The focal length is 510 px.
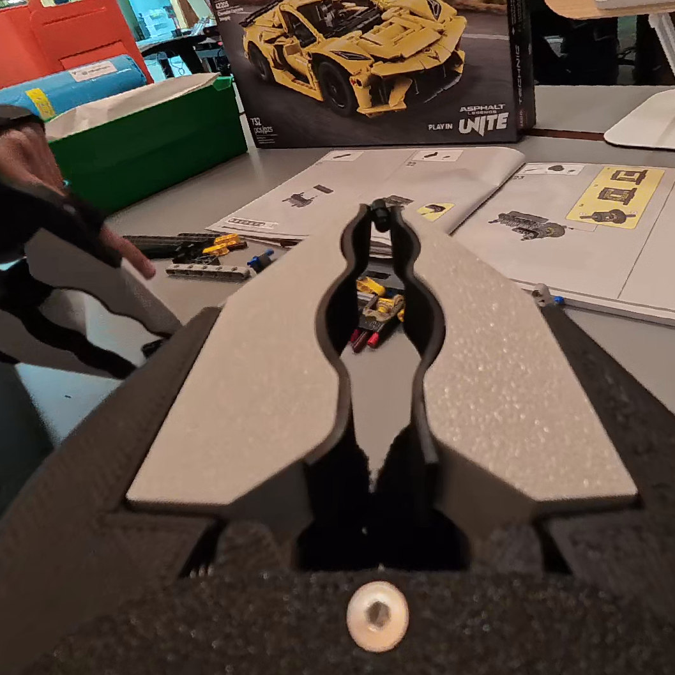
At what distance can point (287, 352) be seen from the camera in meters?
0.088

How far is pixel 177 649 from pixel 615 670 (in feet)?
0.131

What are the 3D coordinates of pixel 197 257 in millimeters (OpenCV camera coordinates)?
(-121, -76, 467)

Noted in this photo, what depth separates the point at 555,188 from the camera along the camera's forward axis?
0.391 metres

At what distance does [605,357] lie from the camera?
8.2 centimetres

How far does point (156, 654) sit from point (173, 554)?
0.012 m

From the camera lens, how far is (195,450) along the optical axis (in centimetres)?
7.5

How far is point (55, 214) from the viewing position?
0.838 feet

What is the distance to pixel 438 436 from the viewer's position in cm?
7.3

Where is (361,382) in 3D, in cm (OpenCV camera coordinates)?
(1.6, 2.2, 29.1)

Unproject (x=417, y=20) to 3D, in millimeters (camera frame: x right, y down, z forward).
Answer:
(83, -326, 477)

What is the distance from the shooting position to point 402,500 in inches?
8.94

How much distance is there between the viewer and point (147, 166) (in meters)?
0.641

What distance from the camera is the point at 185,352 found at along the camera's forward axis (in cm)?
9.0

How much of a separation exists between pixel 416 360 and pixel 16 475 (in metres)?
0.205
